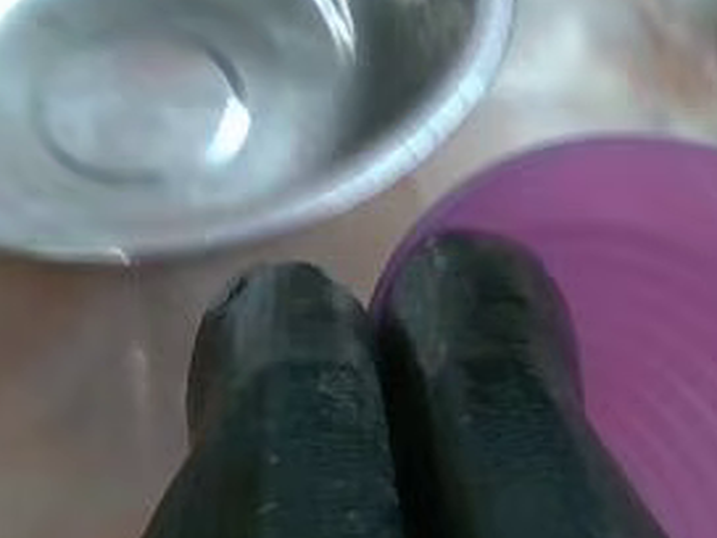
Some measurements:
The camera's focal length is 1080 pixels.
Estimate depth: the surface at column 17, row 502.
Around 18.6 centimeters
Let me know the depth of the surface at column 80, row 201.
Around 21.8 centimeters
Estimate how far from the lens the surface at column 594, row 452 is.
Around 7.0 centimeters
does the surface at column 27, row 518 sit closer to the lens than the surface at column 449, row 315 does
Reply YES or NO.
NO
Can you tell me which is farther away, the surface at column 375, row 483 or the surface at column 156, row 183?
The surface at column 156, row 183
